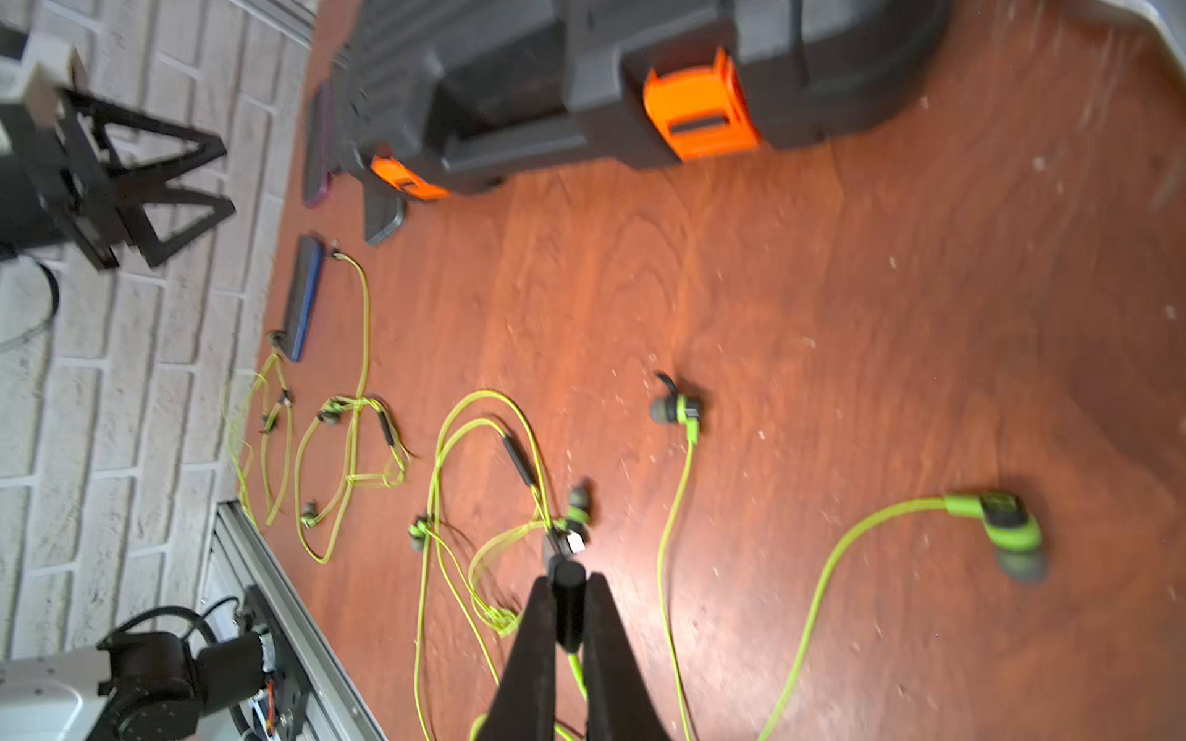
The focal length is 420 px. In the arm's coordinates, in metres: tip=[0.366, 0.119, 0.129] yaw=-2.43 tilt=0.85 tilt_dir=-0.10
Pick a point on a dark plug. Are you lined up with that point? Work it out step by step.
Dark plug: at (569, 602)
Where the gripper would land, going straight down: (735, 511)
Gap right in the picture ≈ 0.007 m, after correcting for the viewing angle (in raw pixels, the point is left of the landing spot)
Gap up in the picture ≈ 0.005 m, after correcting for the viewing angle (in raw pixels, the point is below the landing spot)
Picture right, in the arm's axes = (cos(yaw), sin(yaw)) = (cos(-2.43), sin(-2.43)) = (-0.757, -0.653)
Picture up, in the arm's axes = (-sin(yaw), cos(yaw)) = (0.653, -0.757)
Move = gap right · picture right + gap up · picture up = 0.007 · (-0.757, -0.653) + 0.005 · (0.653, -0.757) = (-0.002, -0.008) m
New position = tip + move = (0.366, 0.119) + (-0.002, -0.008) = (0.364, 0.111) m
Length of the move = √((-0.002)² + (-0.008)²) = 0.008 m
Lined up (within 0.02 m)? 0.008 < 0.02, so yes
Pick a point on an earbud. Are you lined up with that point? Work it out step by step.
Earbud: at (674, 408)
Where the gripper would land, going straight down: (735, 511)
Gap right in the picture ≈ -0.024 m
Gap up in the picture ≈ 0.043 m
Picture right, in the arm's axes = (cos(yaw), sin(yaw)) = (cos(-2.43), sin(-2.43)) = (-0.757, -0.653)
Picture up, in the arm's axes = (-sin(yaw), cos(yaw)) = (0.653, -0.757)
Move = gap right · picture right + gap up · picture up = -0.024 · (-0.757, -0.653) + 0.043 · (0.653, -0.757) = (0.046, -0.017) m
New position = tip + move = (0.366, 0.119) + (0.046, -0.017) = (0.412, 0.102) m
Length of the move = √(0.046² + (-0.017)²) = 0.049 m
Lined up (within 0.02 m)? 0.049 ≥ 0.02, so no
